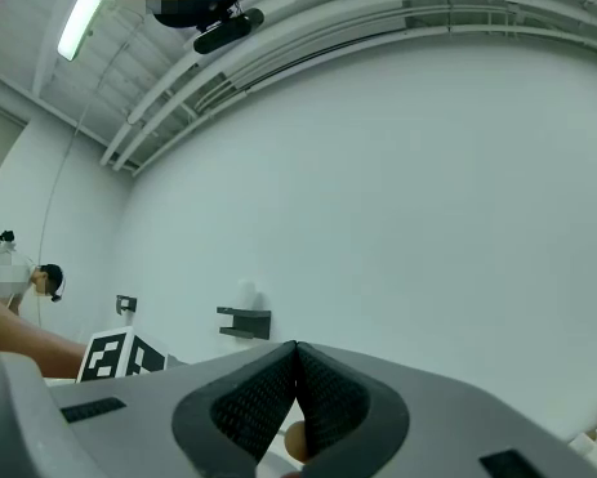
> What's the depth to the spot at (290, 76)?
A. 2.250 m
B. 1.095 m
B
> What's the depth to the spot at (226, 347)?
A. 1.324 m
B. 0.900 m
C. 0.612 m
C
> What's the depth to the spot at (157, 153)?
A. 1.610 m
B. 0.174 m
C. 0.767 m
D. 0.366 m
A
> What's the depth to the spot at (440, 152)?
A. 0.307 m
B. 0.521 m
B
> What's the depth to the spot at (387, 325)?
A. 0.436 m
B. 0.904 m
A
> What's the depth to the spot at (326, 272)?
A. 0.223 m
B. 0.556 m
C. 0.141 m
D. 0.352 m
B
